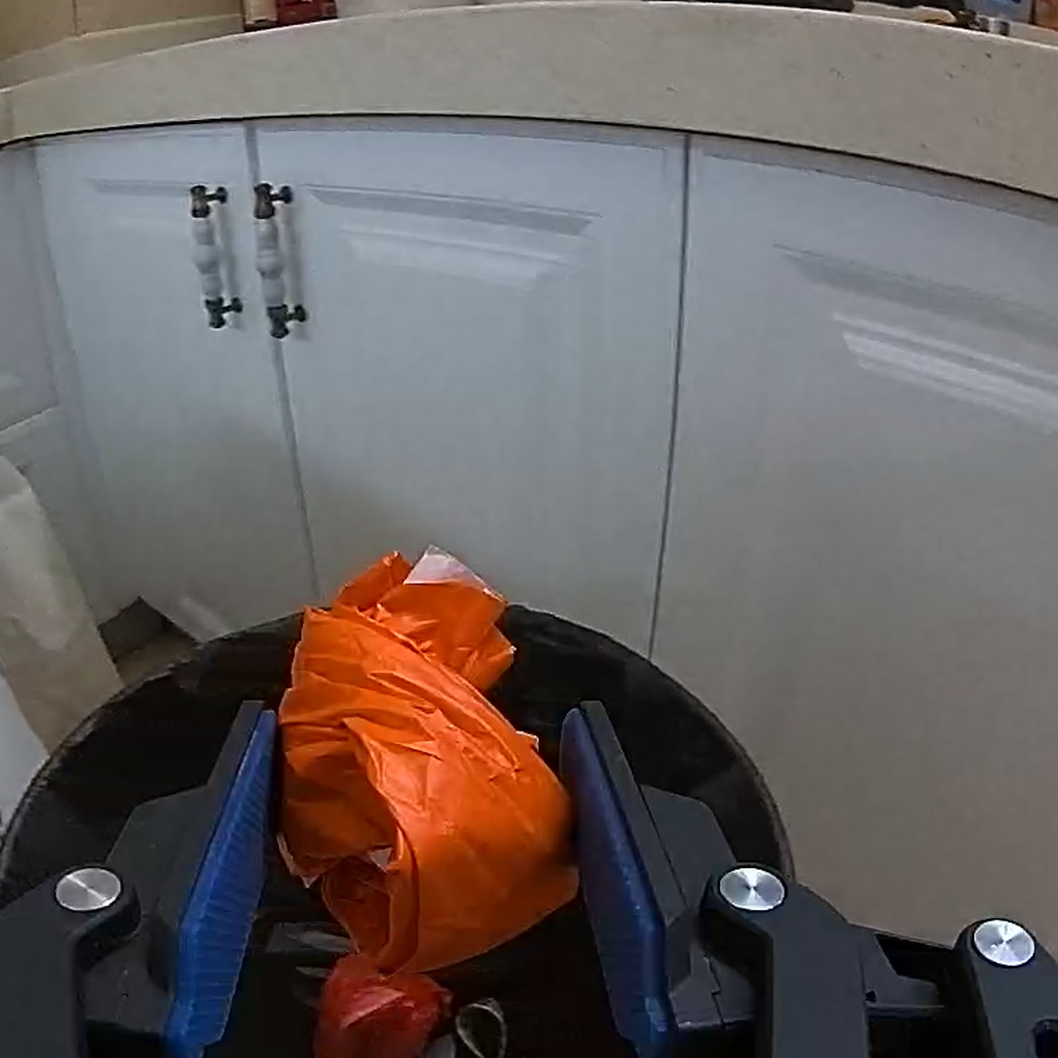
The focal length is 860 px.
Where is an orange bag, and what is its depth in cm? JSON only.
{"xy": [425, 813], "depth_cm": 9.2}
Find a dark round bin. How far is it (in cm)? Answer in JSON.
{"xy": [154, 744], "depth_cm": 33.5}
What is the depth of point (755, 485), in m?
0.44
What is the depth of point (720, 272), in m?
0.40
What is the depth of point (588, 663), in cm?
34.4
